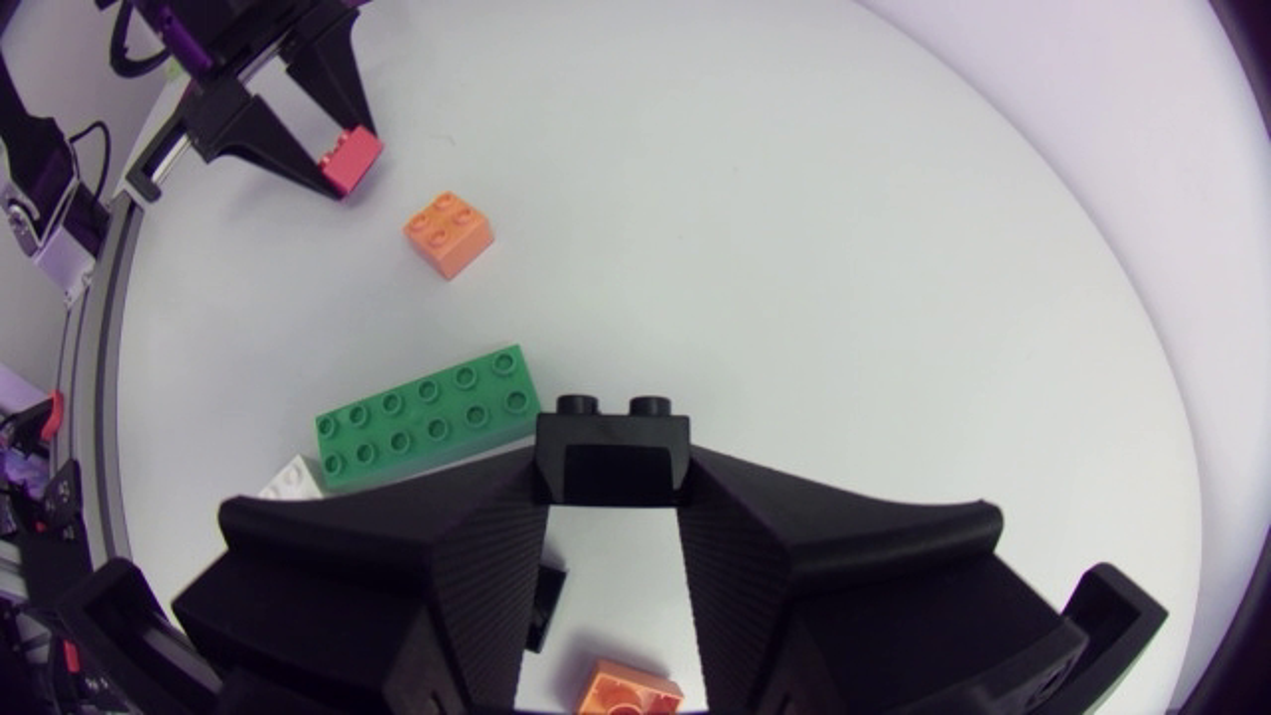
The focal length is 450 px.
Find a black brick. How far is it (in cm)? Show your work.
Location: (622, 441)
Edge pixels: (535, 450), (690, 454)
Size in pixels = sqrt((690 - 535)^2 + (454 - 450)^2) = 155 px
Physical size ≈ 3.4 cm
Depth = focal length * physical size / size in pixels = 450 * 3.4 / 155 = 9.9 cm
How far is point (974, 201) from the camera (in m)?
0.253
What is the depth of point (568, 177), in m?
0.237
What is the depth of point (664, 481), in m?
0.094
